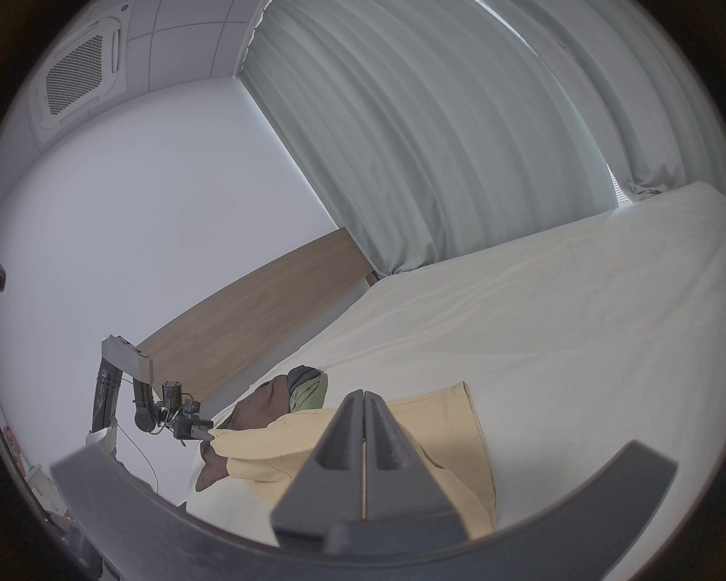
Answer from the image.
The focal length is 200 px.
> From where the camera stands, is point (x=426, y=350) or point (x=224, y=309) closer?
point (x=426, y=350)
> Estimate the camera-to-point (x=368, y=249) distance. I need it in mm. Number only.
1382
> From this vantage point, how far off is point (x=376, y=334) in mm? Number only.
675
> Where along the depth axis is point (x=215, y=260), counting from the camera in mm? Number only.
934
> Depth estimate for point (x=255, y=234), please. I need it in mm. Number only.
1091
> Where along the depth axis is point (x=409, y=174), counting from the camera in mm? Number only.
922
